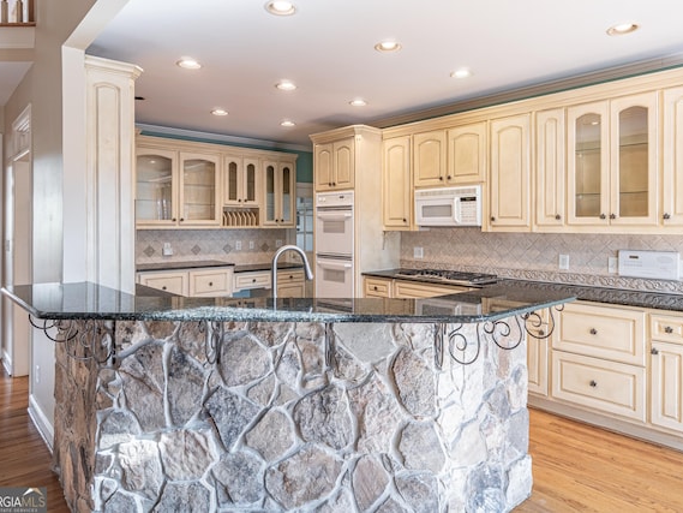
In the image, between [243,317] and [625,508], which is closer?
[243,317]

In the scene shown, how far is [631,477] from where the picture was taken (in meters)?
2.79

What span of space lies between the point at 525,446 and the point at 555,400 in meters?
1.37

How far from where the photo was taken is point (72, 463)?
245 centimetres

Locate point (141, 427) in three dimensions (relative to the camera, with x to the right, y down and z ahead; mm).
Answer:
(-819, 698, 2038)

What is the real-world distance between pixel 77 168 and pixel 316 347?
189 centimetres

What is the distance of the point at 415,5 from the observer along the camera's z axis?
8.55ft

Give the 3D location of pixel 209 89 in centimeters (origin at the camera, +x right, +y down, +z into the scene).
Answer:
(-111, -141, 418)

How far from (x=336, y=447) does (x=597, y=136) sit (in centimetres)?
296

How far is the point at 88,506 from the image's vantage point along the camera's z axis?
2116mm

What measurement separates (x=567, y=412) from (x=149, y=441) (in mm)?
2994

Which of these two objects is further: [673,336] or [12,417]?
[12,417]

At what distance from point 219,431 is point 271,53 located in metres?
2.45

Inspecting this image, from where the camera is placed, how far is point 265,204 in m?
6.31

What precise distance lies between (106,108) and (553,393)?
3643 millimetres

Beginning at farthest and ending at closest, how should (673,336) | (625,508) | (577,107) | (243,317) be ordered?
(577,107)
(673,336)
(625,508)
(243,317)

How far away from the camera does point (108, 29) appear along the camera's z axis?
298 cm

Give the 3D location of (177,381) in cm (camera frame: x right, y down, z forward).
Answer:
(-67, 51, 202)

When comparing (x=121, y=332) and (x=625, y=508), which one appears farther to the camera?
(x=625, y=508)

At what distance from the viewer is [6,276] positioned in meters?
5.01

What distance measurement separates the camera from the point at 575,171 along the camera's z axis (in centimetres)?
367

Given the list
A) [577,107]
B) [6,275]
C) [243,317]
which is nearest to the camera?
[243,317]

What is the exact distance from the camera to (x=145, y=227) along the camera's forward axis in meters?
5.34
